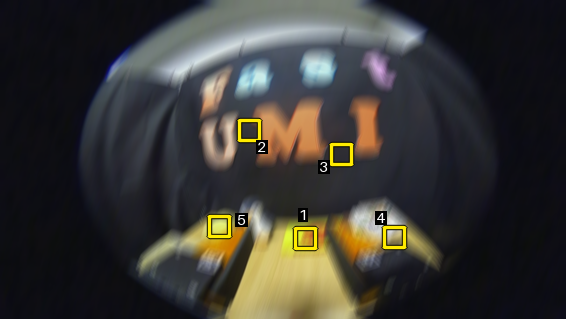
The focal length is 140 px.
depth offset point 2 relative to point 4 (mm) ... 392
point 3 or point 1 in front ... point 1
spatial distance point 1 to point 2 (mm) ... 696
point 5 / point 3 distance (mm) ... 702
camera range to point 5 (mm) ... 548
